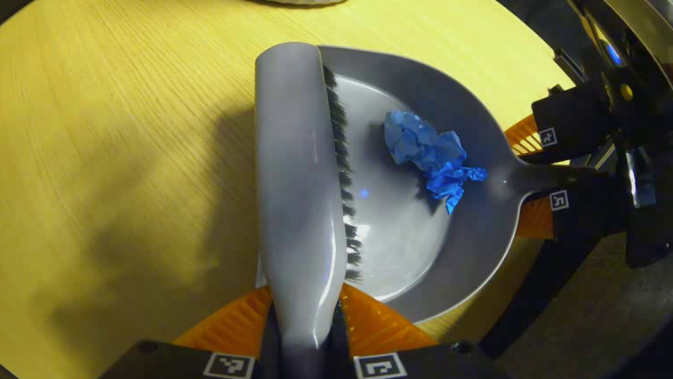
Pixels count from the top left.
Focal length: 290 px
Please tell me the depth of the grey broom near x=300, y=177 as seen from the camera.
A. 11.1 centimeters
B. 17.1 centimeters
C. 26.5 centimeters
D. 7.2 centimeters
A
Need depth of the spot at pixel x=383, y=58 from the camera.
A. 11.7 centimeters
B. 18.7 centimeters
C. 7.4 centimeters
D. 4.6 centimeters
B
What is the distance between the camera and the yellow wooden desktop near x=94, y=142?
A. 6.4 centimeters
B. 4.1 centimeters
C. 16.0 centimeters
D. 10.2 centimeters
C
